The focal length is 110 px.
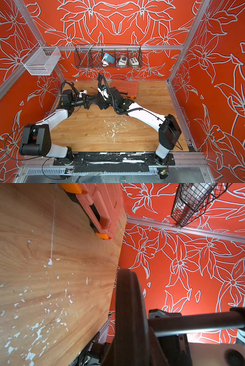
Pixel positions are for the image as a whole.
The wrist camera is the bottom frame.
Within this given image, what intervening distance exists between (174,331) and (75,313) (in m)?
0.368

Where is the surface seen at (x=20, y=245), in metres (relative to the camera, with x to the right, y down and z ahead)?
(-0.167, -0.046, 0.198)

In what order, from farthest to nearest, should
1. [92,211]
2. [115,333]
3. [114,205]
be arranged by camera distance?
[114,205], [92,211], [115,333]

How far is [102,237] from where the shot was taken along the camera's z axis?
0.414 meters

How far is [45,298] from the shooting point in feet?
0.867

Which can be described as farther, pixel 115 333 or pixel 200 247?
pixel 200 247

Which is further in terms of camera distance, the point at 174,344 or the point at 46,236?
the point at 46,236

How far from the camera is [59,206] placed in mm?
248

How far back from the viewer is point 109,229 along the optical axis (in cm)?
38.6

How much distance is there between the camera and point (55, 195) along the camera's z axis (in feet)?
0.766

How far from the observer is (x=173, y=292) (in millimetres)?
778

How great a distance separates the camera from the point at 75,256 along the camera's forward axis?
0.335 metres

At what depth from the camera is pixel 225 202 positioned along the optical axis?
0.434 meters

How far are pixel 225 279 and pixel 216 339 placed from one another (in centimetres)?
41.5

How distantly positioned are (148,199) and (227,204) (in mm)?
383

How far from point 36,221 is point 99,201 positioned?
15.0 centimetres

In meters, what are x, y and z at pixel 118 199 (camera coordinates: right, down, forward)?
(-0.013, -0.264, 0.400)

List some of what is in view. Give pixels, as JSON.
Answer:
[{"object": "disc", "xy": [128, 311]}, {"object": "pole", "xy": [194, 323]}]
